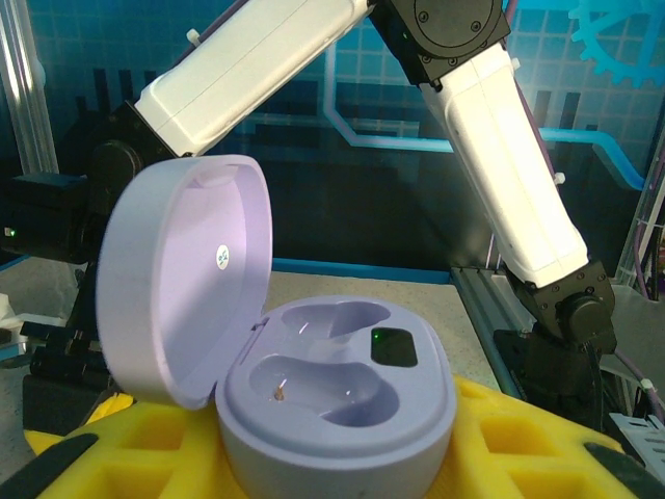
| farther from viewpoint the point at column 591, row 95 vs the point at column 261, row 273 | the point at column 591, row 95 |
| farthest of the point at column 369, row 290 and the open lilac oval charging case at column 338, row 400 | the point at column 369, row 290 |
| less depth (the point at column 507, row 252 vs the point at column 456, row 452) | the point at column 456, row 452 |
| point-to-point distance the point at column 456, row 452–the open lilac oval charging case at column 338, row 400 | 0.019m |
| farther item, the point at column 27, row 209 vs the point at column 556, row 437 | the point at column 27, row 209 |
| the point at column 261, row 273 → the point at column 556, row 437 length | 0.063m |
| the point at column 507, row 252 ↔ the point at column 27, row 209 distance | 0.393m |
